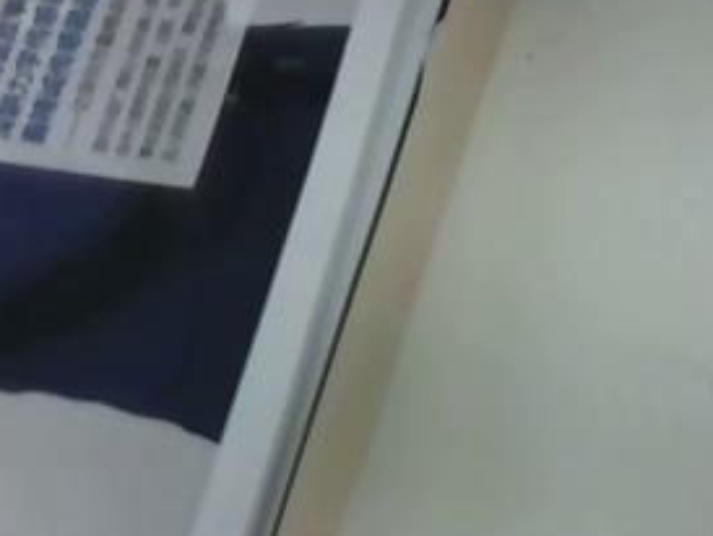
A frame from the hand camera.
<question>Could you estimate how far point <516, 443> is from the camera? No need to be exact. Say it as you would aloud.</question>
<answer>Twenty-nine centimetres.</answer>
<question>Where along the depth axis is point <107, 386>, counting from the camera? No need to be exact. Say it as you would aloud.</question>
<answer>Twenty-five centimetres.</answer>
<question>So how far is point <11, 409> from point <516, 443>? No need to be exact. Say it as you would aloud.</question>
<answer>Nine centimetres.</answer>
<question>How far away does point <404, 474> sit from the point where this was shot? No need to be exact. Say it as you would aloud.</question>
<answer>Twenty-nine centimetres.</answer>
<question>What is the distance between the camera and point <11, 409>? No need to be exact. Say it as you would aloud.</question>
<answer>Twenty-five centimetres.</answer>
